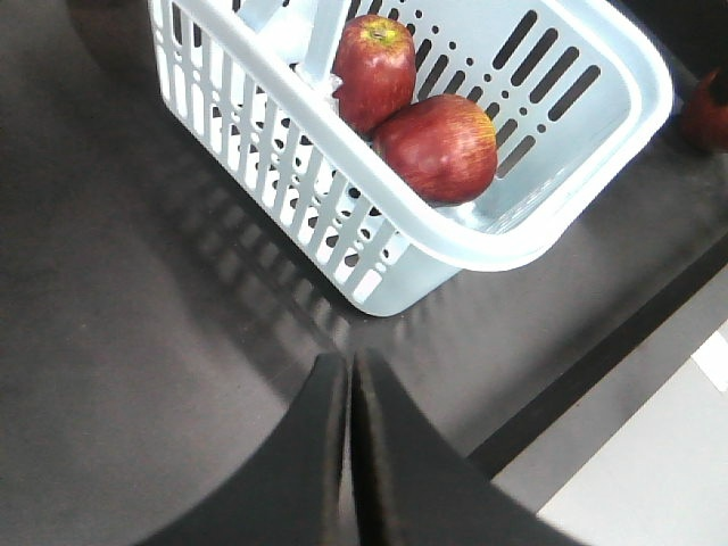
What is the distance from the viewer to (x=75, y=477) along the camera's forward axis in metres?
0.27

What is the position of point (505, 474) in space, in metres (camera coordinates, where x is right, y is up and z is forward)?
(0.077, -0.111, 0.281)

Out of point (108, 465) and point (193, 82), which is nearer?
point (108, 465)

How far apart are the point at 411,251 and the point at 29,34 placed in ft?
1.04

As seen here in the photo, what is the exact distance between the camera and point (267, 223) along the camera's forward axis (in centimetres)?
36.8

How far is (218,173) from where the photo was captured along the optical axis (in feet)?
1.23

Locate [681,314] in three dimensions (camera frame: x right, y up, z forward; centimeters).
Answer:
(20.5, -3.8, 35.0)

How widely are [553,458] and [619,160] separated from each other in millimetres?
153

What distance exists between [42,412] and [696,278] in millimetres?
447

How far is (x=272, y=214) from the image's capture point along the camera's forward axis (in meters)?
0.34

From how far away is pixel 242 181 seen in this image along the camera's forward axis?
0.35 metres

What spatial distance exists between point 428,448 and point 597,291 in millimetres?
379

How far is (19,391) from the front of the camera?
0.28 meters

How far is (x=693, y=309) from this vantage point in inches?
13.93

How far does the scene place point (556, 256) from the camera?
422 millimetres

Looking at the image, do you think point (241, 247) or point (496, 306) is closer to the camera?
point (241, 247)

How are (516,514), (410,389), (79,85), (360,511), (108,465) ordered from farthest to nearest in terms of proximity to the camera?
(79,85) → (410,389) → (108,465) → (360,511) → (516,514)

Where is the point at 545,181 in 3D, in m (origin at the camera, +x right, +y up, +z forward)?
(0.127, 0.047, 0.368)

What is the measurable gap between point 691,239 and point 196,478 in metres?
0.42

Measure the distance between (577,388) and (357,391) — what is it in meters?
0.27

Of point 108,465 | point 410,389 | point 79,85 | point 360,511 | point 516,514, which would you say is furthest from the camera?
point 79,85

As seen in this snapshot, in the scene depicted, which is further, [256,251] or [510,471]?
[256,251]

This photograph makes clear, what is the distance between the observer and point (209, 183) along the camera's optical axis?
370 millimetres
